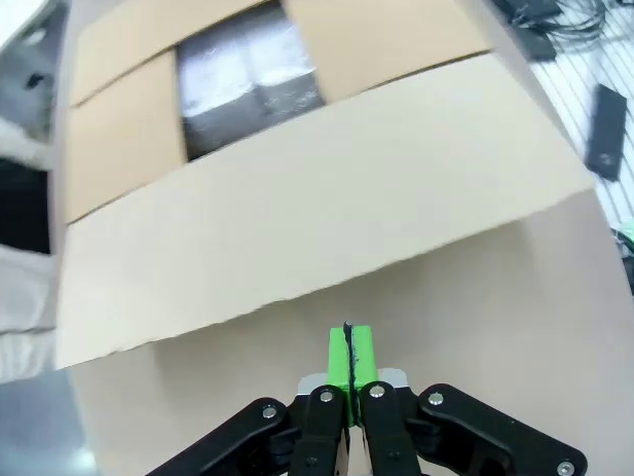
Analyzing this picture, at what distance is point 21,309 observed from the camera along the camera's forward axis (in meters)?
0.419

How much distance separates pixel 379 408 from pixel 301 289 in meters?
0.085

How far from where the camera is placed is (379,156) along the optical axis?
19.7 cm

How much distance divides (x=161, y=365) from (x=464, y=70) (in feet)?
1.205

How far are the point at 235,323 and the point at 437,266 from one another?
18.6 centimetres

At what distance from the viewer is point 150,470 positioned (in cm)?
31.8

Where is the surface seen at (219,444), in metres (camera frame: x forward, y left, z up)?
(0.086, 0.026, -0.055)

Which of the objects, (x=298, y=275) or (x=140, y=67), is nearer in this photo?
(x=298, y=275)

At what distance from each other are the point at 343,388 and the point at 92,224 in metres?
0.232

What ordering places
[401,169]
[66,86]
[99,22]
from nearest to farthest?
1. [401,169]
2. [99,22]
3. [66,86]

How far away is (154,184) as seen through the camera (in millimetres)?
244

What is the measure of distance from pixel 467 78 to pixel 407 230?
116 millimetres

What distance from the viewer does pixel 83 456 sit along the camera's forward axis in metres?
1.287

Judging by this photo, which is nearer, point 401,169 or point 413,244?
point 413,244

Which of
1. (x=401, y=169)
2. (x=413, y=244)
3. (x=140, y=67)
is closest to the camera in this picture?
(x=413, y=244)

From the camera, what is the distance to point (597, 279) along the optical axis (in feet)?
0.882

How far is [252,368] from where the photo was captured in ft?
1.046

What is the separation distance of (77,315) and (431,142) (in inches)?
9.74

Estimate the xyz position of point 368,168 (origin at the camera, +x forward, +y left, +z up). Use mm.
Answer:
(196, -28, 37)

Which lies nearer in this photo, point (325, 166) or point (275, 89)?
point (325, 166)

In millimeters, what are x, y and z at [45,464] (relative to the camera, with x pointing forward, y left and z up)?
(1333, 1459, -1212)

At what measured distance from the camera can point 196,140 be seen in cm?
29.9

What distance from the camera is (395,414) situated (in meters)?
0.091
